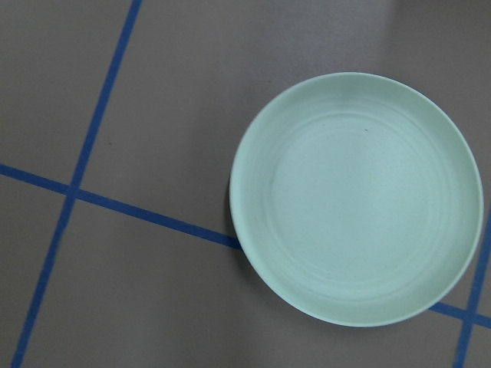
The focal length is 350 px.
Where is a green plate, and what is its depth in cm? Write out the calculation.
Position in the image: (357, 188)
Endpoints: (264, 107), (448, 291)
Span in the image = sqrt((448 - 264)**2 + (291 - 107)**2) = 260 px
Actual span ~ 22.9 cm
Distance from the camera = focal length * actual span / span in the image = 350 * 22.9 / 260 = 30.8 cm
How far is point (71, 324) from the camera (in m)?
0.355
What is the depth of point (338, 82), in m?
0.330
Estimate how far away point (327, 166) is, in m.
0.340
